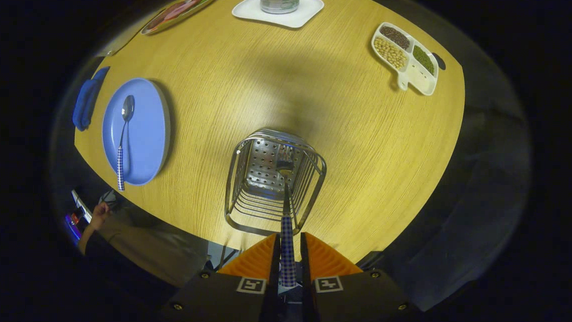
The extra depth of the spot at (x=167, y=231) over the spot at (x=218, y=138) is 135 millimetres.
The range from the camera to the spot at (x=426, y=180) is 255 millimetres.
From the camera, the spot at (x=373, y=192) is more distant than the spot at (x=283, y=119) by 39 millimetres.
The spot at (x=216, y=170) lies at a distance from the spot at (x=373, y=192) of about 265 millimetres.
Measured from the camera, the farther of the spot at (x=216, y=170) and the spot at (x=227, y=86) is the spot at (x=216, y=170).
